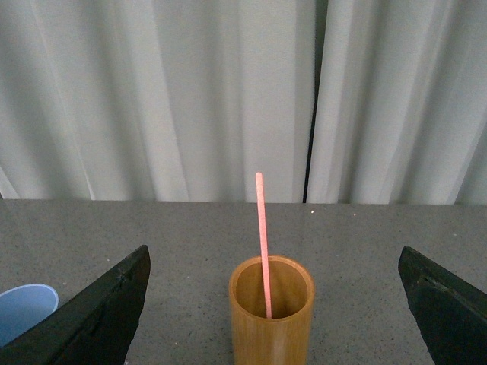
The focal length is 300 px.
Is the pinkish-red chopstick at (259, 180) on the gripper's line, within 3 centimetres?
=> nope
what correction lines the end effector up with the blue cup at (26, 304)? horizontal and vertical
=> 24 centimetres to the left, then 20 centimetres down
How much does the wrist need to advance for the fingertips to be even with the pinkish-red chopstick at (259, 180)?
=> 18 centimetres
